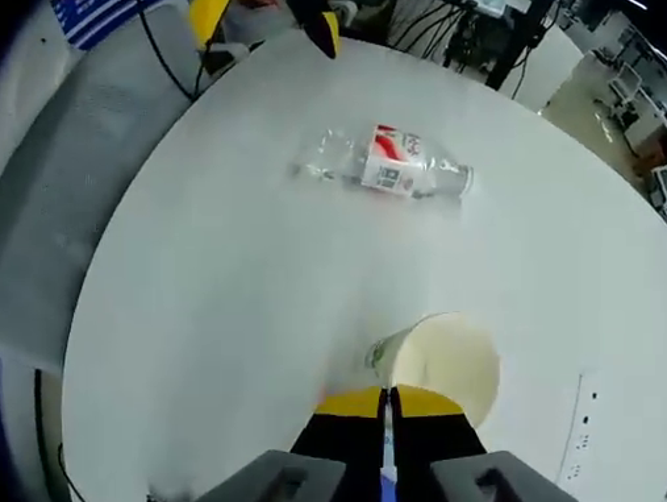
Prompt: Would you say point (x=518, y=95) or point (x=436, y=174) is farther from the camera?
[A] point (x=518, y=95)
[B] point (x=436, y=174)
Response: [A] point (x=518, y=95)

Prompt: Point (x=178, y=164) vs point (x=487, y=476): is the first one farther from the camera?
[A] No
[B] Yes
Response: [B] Yes

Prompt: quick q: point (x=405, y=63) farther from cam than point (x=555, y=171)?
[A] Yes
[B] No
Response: [A] Yes

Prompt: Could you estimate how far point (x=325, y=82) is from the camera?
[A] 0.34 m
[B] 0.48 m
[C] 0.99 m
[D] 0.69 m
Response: [A] 0.34 m

